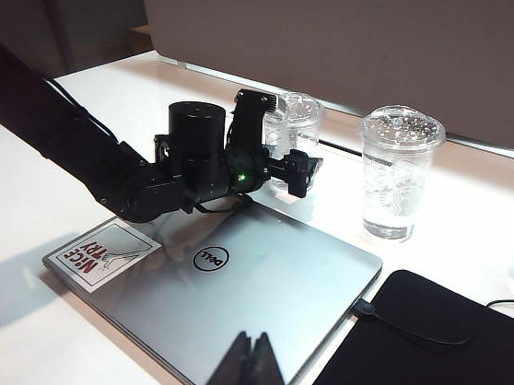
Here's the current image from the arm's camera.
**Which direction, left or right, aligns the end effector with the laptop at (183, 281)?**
To line up with the laptop at (183, 281), the gripper must shift left.

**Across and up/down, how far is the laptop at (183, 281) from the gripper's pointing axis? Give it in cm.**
To center the laptop at (183, 281) on the tool axis, the gripper moves 11.5 cm left and 23.9 cm down.

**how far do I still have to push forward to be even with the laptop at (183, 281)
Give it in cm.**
In the gripper's forward direction, the gap from the tips to the laptop at (183, 281) measures 26.6 cm.

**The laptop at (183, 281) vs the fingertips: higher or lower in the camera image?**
The laptop at (183, 281) is higher in the camera image.

